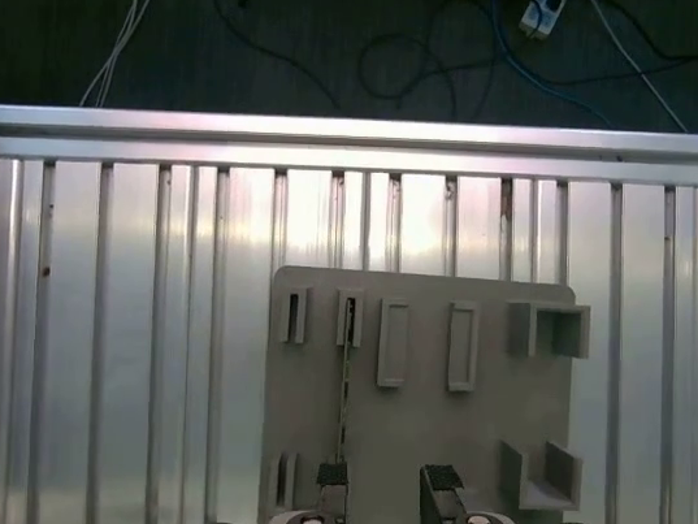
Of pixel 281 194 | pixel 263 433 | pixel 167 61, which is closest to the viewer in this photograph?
pixel 263 433

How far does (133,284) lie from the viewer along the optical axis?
352 millimetres

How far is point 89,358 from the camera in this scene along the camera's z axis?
0.346 m

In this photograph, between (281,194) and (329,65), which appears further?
(329,65)

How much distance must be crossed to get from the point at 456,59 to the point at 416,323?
3.376 ft

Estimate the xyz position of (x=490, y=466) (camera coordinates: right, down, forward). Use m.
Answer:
(0.096, 0.138, 0.340)

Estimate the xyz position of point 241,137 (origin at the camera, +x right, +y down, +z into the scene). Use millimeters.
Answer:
(-75, -87, 364)

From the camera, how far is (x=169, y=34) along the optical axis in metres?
1.202

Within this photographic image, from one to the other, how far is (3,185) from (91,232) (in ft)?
0.226

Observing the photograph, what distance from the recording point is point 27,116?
0.354 m

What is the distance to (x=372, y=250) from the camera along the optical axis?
0.358 m

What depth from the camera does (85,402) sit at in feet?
1.129

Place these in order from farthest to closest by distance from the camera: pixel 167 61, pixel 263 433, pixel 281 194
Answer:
pixel 167 61 → pixel 281 194 → pixel 263 433

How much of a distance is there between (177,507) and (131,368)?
9.9cm

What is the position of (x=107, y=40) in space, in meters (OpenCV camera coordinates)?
(-0.558, -0.509, 1.201)

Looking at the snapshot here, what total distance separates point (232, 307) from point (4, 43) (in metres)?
1.234

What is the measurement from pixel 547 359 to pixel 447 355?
7.0 cm

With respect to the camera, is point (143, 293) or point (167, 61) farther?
point (167, 61)

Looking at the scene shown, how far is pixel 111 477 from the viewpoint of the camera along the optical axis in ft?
1.117

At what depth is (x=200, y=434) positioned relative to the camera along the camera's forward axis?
34.4 cm

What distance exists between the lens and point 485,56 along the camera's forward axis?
1.218 meters

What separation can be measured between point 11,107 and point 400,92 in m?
0.959
